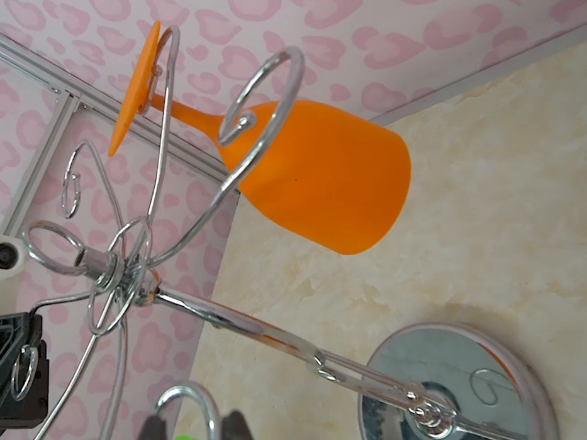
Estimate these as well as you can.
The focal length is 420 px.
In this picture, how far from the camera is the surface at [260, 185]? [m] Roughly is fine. 0.25 m
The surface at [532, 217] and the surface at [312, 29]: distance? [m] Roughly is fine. 0.31 m
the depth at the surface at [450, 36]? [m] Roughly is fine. 0.53 m
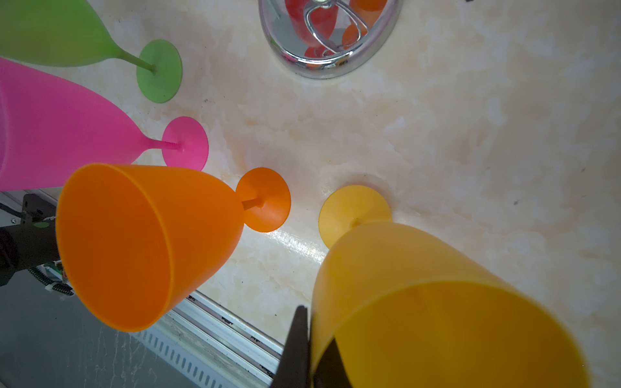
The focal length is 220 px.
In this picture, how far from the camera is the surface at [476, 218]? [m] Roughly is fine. 0.21 m
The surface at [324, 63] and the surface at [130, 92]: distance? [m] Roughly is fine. 0.28 m
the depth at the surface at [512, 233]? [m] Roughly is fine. 0.21 m
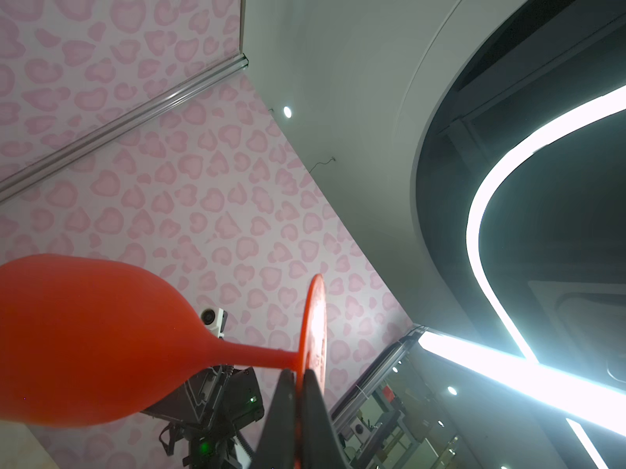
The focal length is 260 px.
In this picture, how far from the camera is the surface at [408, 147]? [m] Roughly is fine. 1.98 m
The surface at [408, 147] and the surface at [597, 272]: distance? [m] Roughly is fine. 1.28 m
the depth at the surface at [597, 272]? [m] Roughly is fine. 1.62 m
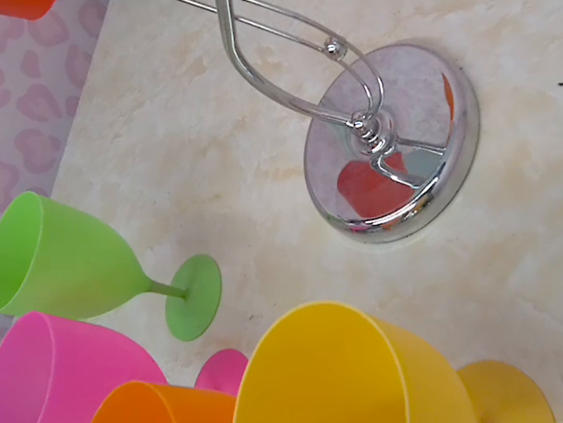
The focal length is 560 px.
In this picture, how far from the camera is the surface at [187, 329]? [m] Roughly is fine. 0.52 m
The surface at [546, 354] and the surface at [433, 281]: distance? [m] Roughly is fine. 0.08 m
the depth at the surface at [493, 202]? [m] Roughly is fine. 0.35 m
